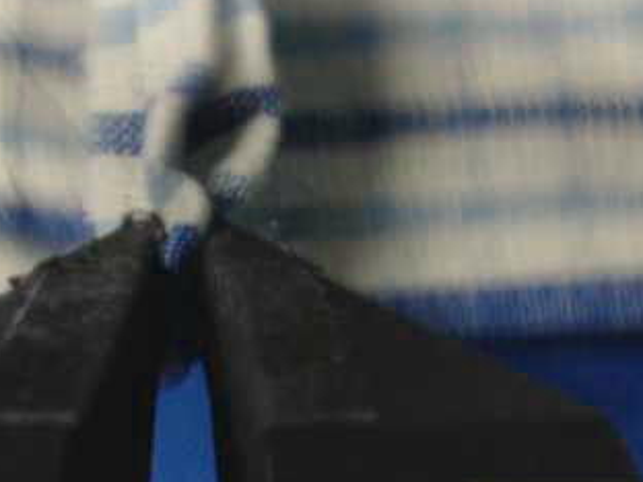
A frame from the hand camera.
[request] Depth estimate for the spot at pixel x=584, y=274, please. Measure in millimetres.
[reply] I'd say 194 mm.
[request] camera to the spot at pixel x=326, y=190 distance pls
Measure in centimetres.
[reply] Looks like 19.7 cm.
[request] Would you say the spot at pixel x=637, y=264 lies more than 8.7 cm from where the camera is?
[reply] yes
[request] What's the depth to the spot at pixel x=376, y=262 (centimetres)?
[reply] Depth: 19.7 cm.
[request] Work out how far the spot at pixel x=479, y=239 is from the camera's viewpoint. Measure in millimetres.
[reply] Approximately 194 mm.
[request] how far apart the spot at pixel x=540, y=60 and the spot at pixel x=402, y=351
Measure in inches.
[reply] Approximately 4.2 in.
